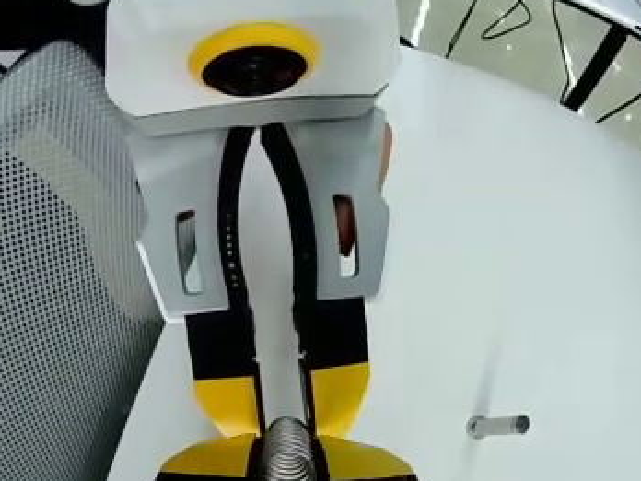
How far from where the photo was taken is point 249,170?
1.030ft

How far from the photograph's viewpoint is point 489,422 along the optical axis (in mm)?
217

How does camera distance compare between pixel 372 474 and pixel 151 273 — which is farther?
pixel 151 273

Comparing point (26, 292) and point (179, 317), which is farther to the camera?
point (26, 292)

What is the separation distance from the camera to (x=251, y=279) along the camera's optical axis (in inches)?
10.54

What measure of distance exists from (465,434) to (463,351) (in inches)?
2.32

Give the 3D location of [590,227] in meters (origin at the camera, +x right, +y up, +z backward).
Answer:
(0.278, 0.021, -0.329)

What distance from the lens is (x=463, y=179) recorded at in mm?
334

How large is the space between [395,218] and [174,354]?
19.4 cm

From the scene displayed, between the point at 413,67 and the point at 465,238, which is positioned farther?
the point at 413,67

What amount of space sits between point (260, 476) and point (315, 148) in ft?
0.32

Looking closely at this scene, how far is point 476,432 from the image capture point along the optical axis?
22.4cm

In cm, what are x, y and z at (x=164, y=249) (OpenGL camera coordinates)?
(-4.7, -0.2, -11.0)

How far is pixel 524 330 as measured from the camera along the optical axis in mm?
270

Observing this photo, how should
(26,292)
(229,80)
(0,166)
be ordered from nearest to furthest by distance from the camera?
(229,80) → (0,166) → (26,292)

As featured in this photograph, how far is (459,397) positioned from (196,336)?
200 mm

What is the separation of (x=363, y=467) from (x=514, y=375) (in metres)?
0.22

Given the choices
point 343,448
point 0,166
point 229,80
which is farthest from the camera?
point 0,166

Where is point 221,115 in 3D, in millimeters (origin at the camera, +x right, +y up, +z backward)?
(-26, 34, -99)

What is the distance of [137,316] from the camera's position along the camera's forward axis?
0.25 metres

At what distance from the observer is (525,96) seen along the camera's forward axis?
0.41 metres

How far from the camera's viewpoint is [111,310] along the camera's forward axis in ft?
0.75

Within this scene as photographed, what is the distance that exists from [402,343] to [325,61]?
0.21 meters
